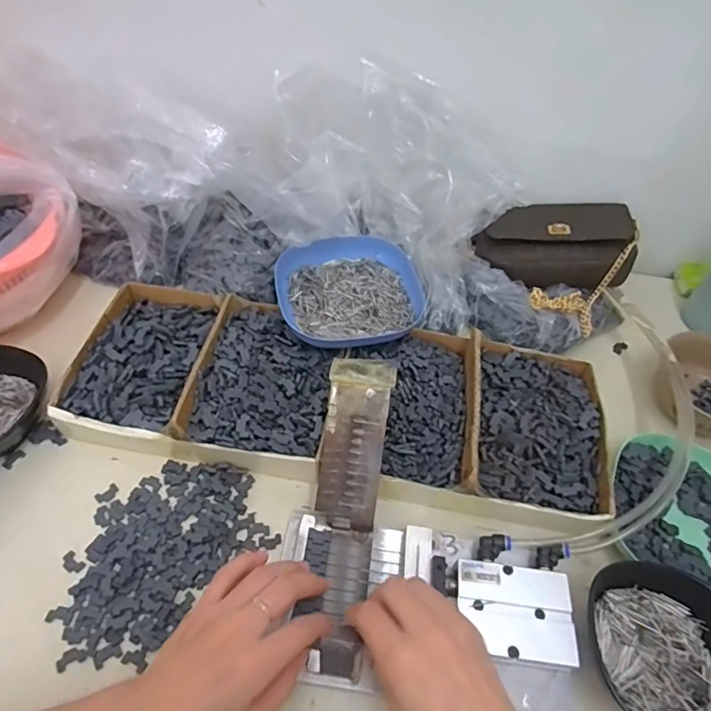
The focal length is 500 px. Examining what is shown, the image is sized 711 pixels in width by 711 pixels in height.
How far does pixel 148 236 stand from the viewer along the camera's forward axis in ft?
1.837

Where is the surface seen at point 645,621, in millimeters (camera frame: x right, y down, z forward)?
(215, 197, 371)

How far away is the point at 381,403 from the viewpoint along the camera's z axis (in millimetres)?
414

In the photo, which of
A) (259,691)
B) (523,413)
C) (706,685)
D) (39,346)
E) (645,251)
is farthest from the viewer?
(645,251)

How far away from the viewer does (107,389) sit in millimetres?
451

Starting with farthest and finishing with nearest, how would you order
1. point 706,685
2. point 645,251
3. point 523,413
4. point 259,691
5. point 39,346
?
1. point 645,251
2. point 39,346
3. point 523,413
4. point 706,685
5. point 259,691

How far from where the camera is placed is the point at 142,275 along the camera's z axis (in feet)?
1.834

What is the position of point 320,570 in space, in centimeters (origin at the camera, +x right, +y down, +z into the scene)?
(-2.7, 16.4, 38.2)

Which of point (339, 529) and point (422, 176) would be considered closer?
point (339, 529)

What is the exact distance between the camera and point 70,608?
37.0 cm

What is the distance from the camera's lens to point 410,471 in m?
0.430

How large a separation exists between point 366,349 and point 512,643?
26.8cm

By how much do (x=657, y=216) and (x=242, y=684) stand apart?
627mm

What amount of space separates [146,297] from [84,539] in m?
0.245

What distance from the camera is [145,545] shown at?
1.299 feet

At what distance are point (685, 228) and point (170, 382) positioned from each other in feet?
1.982

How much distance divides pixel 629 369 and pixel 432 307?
9.34 inches

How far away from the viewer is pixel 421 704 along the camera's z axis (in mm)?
276

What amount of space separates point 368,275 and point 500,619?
0.332 m

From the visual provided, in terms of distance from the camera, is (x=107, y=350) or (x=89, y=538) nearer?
(x=89, y=538)

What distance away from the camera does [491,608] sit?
1.188 ft

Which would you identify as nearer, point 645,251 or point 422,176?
point 422,176

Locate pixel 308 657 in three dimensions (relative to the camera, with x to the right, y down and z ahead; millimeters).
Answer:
(-33, 209, 347)
